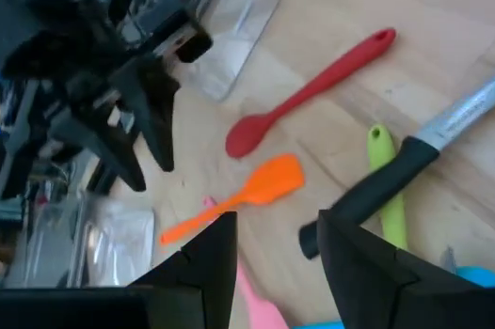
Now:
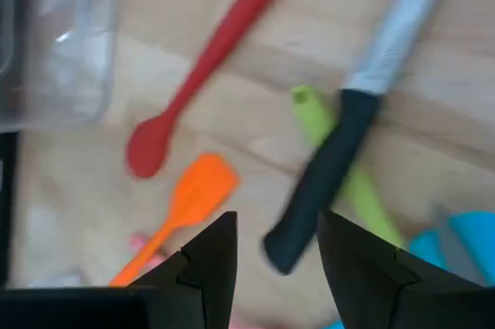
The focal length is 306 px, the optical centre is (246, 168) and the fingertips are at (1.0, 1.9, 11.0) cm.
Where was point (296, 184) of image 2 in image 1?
[341, 196]
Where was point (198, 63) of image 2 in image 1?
[309, 84]
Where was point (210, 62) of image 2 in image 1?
[319, 87]
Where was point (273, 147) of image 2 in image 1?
[340, 165]
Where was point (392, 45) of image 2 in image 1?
[463, 115]
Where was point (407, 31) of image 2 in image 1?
[478, 107]
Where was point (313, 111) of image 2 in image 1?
[381, 147]
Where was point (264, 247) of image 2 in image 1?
[299, 237]
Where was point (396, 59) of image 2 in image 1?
[462, 126]
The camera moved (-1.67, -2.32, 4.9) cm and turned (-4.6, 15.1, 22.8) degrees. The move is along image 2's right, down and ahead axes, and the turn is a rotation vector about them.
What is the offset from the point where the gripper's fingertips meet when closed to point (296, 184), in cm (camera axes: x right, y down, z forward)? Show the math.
Same point in image 1: (341, 196)
Lens distortion: small
With the camera's turn undone = (341, 196) rotated by (4.6, -15.1, -22.8) degrees = (258, 149)
Shift in x = 258 - 296 = -38 px
Pixels from centre = 258 - 246 = 12 px
Depth = (focal length · move right - pixels from centre · move ahead) / shift = (306 · (-1.67) - 12 · 4.9) / (-38) = (-511.02 - 58.8) / (-38) = -569.82 / (-38) = 15.0 cm
Right of the camera = (x - centre x) · depth / focal length = (296 - 246) · 15.0 / 306 = 2.5 cm
Down from the camera = (y - centre y) · depth / focal length = (184 - 168) · 15.0 / 306 = 0.8 cm
Offset = (right, down, depth) - fingertips = (2.5, 0.8, 15.0) - (1.0, 1.9, 11.0) = (1.5, -1.1, 4.0) cm
Between the fingers? no
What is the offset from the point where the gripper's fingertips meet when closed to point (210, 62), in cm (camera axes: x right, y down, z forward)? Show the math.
Same point in image 1: (319, 87)
Lens distortion: small, but the shift is too small to rely on once the turn is undone
Estimated depth ≈ 20.8 cm
Right of the camera = (x - centre x) · depth / focal length = (210 - 246) · 20.8 / 306 = -2.4 cm
Down from the camera = (y - centre y) · depth / focal length = (62 - 168) · 20.8 / 306 = -7.2 cm
Offset = (right, down, depth) - fingertips = (-2.4, -7.2, 20.8) - (1.0, 1.9, 11.0) = (-3.4, -9.1, 9.8) cm
Between the fingers? no
